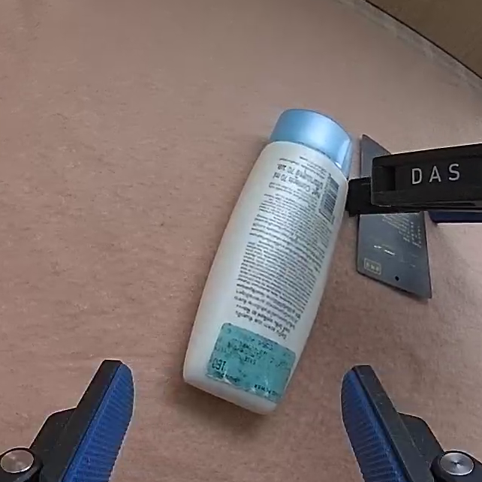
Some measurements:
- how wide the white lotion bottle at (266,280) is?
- 4 cm
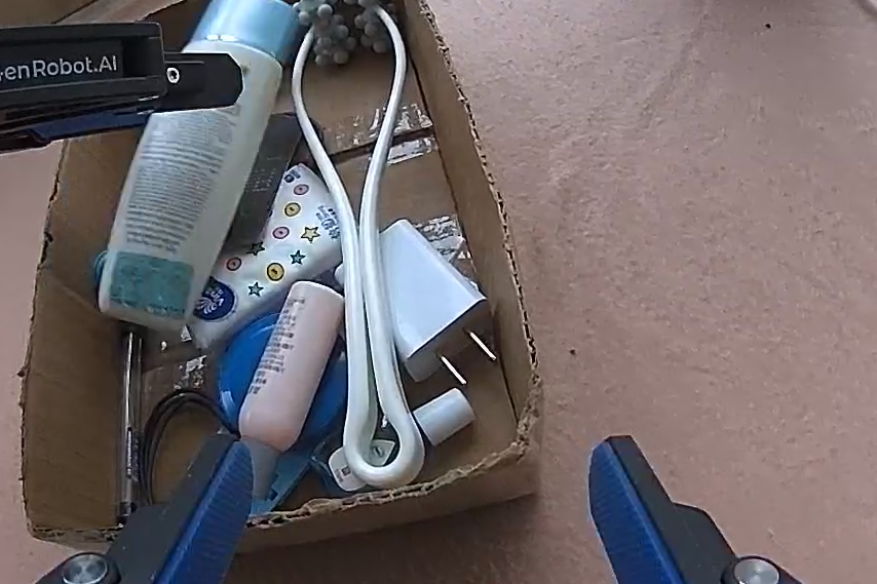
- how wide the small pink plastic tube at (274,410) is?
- 2 cm
